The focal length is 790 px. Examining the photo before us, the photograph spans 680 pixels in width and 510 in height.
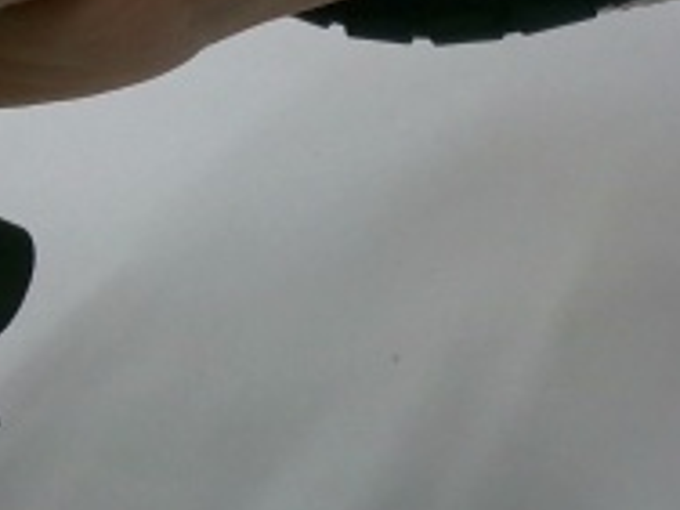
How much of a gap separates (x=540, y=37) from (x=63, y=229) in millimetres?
224

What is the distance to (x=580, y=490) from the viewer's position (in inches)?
7.94

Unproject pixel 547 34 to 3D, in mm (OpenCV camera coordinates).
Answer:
(94, -101, 357)

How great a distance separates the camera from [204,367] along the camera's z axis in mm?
235

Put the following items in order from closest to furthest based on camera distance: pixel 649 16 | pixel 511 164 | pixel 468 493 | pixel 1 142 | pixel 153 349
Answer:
pixel 468 493 < pixel 153 349 < pixel 511 164 < pixel 1 142 < pixel 649 16

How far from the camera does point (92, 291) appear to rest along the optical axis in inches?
10.23

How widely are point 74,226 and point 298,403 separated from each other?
116 mm

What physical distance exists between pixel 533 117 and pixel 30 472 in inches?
8.69

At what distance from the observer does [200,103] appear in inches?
13.20

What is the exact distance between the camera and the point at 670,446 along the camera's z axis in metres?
0.209

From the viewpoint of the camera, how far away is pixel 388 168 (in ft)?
0.969

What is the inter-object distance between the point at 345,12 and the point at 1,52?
58 millimetres

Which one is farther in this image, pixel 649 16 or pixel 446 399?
pixel 649 16

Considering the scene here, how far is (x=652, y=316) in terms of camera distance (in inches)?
9.40

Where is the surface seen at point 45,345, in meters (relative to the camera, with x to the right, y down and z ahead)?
(-0.093, 0.028, 0.244)

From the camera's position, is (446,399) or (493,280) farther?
(493,280)

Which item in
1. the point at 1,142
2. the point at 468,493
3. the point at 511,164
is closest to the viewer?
the point at 468,493

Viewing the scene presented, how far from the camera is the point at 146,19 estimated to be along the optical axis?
7.7cm

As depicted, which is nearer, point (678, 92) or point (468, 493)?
point (468, 493)

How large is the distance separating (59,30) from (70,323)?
19.0 centimetres

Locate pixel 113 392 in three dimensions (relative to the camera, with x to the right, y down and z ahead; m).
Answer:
(-0.067, 0.040, 0.230)

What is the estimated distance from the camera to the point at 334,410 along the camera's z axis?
0.222 meters

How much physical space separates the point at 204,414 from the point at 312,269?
0.062m
